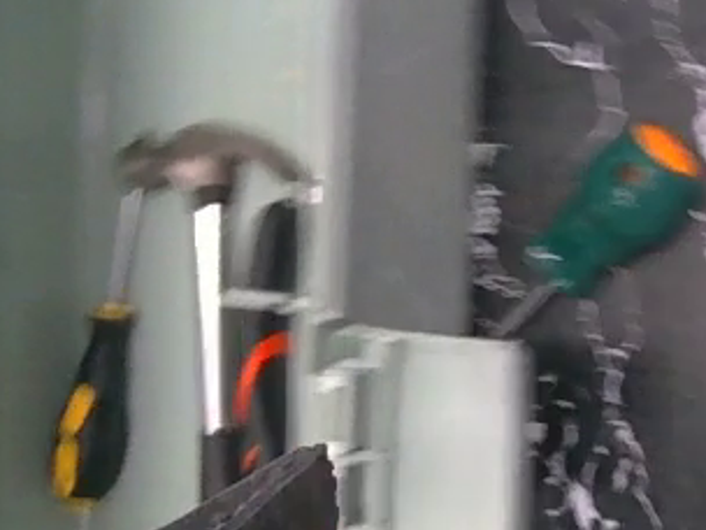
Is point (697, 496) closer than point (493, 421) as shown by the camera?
No

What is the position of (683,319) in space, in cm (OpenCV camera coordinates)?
(11.0, 1.8, 32.2)

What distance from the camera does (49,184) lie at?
452mm

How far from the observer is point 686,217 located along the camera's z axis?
1.058 feet

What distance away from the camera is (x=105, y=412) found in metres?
0.443

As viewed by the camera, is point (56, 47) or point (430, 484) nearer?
point (430, 484)

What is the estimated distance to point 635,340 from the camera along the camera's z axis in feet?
1.090

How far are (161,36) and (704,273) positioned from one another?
24.8 centimetres

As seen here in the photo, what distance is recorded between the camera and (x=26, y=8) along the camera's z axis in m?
0.447

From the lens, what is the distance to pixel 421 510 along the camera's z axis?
26.9 cm

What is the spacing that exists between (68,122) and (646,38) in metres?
0.247

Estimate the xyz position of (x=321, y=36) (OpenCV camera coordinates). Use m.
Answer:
(-0.006, -0.058, 0.270)

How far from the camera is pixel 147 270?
44.9cm

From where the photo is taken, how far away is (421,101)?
0.316 meters

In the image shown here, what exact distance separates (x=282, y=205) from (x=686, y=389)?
0.165 meters

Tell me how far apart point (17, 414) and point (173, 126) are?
0.134m

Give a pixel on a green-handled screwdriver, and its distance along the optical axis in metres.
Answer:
[611,215], 0.308 metres

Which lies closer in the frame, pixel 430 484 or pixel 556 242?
pixel 430 484
